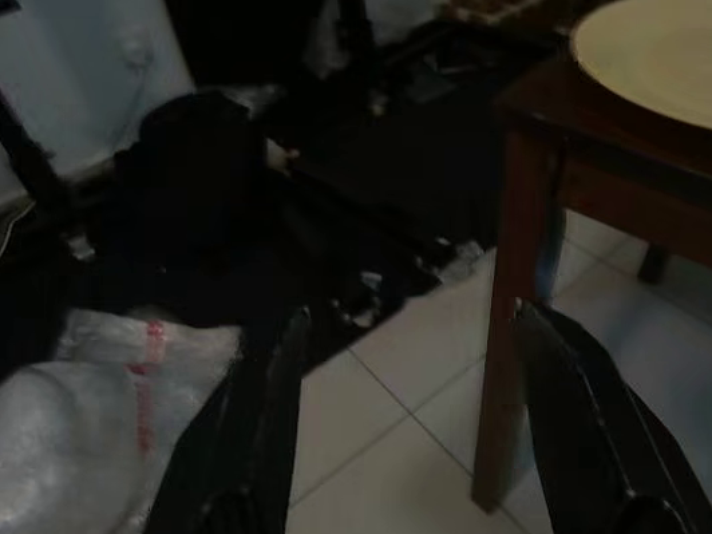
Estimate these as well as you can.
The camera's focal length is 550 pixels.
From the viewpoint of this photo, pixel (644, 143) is 32.0 centimeters away.
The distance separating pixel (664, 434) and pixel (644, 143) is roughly 29.1 centimeters.
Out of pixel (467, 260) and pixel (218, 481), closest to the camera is pixel (218, 481).
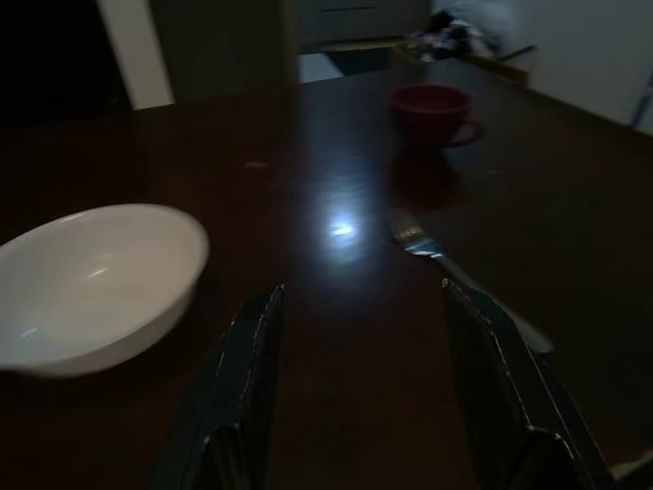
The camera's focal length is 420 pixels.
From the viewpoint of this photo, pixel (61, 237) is 32.0 centimeters away.
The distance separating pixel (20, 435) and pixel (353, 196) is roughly 31.8 centimeters.
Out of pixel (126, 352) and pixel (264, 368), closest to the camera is pixel (264, 368).
